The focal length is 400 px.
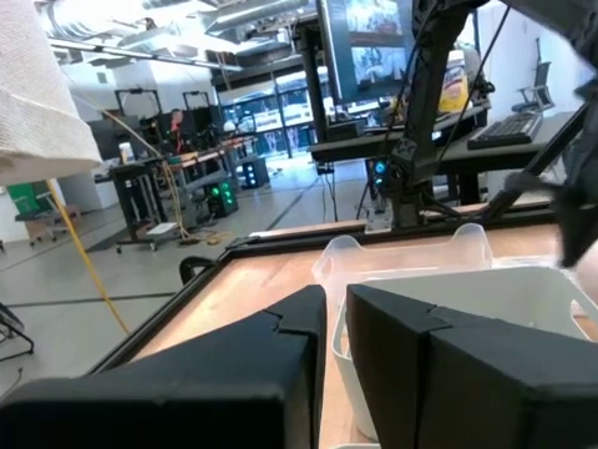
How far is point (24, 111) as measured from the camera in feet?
0.334

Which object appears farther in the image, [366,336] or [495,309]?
[495,309]

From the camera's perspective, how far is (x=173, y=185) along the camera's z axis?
3.881 m

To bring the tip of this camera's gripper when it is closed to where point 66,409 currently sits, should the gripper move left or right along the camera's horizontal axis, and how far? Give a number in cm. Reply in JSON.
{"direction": "left", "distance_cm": 2.9}

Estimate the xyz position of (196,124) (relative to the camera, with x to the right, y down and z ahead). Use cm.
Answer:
(-113.4, -110.4, 443.8)

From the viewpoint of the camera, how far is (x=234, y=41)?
4729 mm

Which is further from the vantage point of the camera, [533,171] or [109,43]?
[109,43]

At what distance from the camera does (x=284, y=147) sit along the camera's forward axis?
15.360ft

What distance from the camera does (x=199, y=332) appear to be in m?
0.584

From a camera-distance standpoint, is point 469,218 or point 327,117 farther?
point 327,117

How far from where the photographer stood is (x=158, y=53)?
15.251 ft

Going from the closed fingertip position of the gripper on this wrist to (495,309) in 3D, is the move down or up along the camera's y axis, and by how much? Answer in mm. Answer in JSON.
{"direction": "down", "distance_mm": 68}

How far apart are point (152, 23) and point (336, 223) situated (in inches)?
178.40

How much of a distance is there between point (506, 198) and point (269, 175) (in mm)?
4105

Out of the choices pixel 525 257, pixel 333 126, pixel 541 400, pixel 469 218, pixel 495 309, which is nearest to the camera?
pixel 541 400

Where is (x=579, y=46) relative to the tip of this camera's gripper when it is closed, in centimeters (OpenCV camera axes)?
(30.9, -22.1, 34.7)

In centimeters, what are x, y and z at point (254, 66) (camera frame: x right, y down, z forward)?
(-52.6, -186.7, 478.4)

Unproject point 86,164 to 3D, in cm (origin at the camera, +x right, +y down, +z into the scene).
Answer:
(-7.6, -2.2, 14.2)

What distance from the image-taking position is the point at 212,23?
15.057 ft

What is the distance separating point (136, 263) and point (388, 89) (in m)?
2.845

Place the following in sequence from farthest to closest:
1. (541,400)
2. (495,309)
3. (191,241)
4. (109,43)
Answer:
1. (109,43)
2. (191,241)
3. (495,309)
4. (541,400)

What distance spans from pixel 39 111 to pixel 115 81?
17.090 feet

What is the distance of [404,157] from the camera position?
70.9cm

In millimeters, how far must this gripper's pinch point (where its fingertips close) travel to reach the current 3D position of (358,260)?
586

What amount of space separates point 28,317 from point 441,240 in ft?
10.613

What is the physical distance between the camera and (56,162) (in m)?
0.118

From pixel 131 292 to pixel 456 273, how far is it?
2838 millimetres
